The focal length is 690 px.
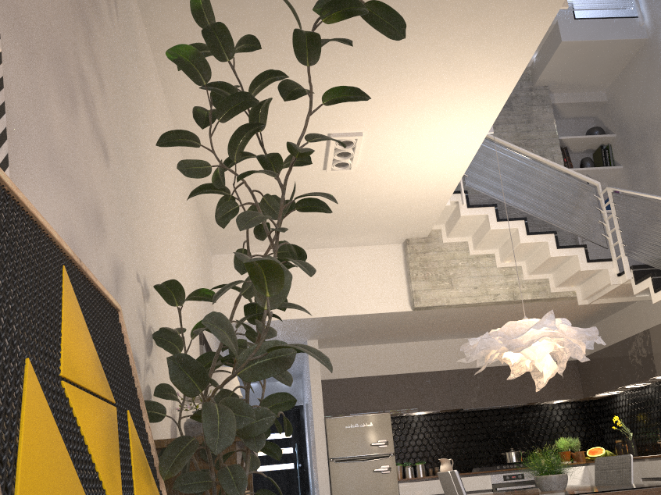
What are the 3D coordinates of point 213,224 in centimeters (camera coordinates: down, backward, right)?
(-23, -709, -119)

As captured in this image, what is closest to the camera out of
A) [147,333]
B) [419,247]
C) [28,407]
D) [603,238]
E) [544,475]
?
[28,407]

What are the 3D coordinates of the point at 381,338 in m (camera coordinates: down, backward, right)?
(1.23, -9.28, 0.69)

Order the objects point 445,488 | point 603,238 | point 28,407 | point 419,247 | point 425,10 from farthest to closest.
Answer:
point 419,247 → point 603,238 → point 445,488 → point 425,10 → point 28,407

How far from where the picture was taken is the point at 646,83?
812 centimetres

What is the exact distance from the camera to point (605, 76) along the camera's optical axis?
28.7ft

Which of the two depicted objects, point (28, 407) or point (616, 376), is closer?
point (28, 407)

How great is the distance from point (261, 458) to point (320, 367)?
10.5 ft

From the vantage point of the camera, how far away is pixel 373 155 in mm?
5934

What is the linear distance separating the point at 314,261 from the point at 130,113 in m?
4.72

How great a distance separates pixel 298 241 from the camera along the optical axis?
7793mm

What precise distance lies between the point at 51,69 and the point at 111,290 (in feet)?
3.01

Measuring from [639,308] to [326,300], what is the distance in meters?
3.89

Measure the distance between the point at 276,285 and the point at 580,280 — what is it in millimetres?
6377

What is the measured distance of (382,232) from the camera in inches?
305

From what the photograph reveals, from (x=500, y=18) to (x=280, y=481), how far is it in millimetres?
9332

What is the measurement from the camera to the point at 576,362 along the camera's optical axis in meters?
9.41

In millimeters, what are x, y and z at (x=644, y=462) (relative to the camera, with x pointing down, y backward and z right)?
(2318, -7322, 3380)

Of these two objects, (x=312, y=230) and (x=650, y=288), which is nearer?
(x=650, y=288)

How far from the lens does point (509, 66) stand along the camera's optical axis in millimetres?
4830

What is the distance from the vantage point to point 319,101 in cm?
505

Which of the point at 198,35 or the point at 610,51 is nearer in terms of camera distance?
the point at 198,35

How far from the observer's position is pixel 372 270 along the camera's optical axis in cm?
804
